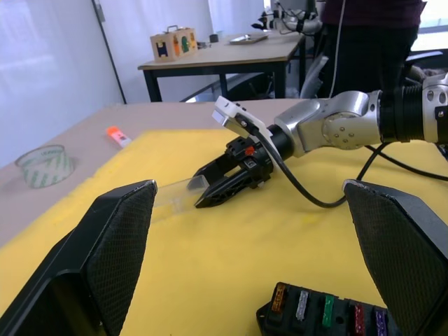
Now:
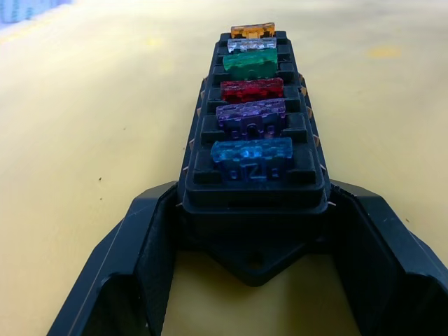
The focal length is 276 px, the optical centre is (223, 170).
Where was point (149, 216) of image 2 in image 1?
on the gripper
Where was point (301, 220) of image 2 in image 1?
out of view
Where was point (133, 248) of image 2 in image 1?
on the gripper
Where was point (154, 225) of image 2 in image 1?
on the gripper
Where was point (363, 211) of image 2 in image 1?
on the gripper
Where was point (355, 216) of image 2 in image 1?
on the gripper
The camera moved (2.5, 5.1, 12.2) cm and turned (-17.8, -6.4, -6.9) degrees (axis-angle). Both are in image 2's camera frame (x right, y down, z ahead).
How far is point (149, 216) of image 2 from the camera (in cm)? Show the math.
Same point in image 1: it moves with the camera, so can't triangulate
Depth ≈ 6.9 cm
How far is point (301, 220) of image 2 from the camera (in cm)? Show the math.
Same point in image 1: out of view, so can't triangulate
Depth ≈ 7.2 cm
